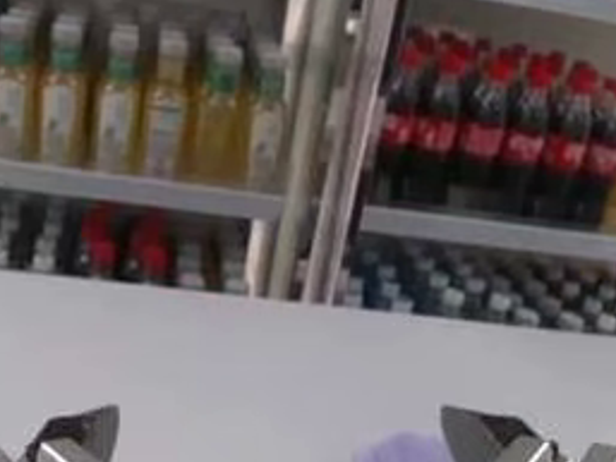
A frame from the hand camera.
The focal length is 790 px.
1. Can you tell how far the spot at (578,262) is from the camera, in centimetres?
The camera is separated from the spot at (578,262) by 158.2 cm.
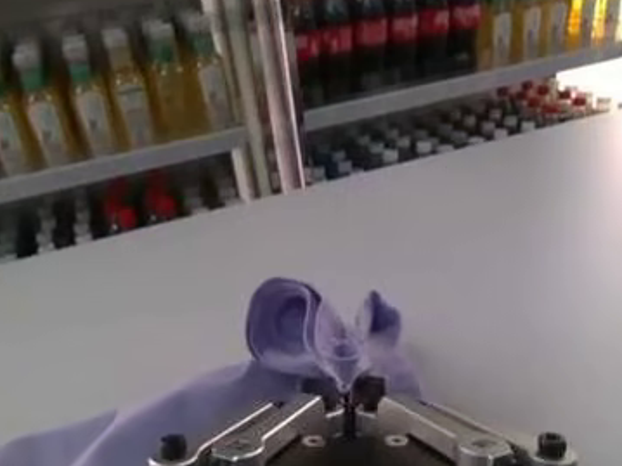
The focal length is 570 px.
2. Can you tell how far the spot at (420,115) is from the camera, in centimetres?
The camera is separated from the spot at (420,115) by 148.3 cm.
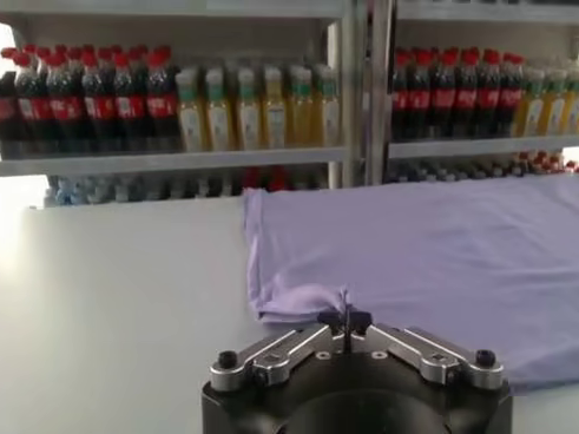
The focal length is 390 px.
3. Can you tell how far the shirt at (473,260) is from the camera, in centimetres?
The camera is separated from the shirt at (473,260) by 37.0 cm.
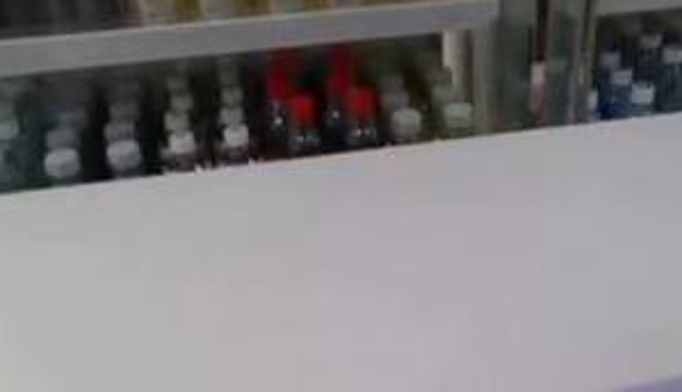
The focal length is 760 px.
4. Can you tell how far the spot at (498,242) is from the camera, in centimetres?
The camera is separated from the spot at (498,242) by 33.1 cm.
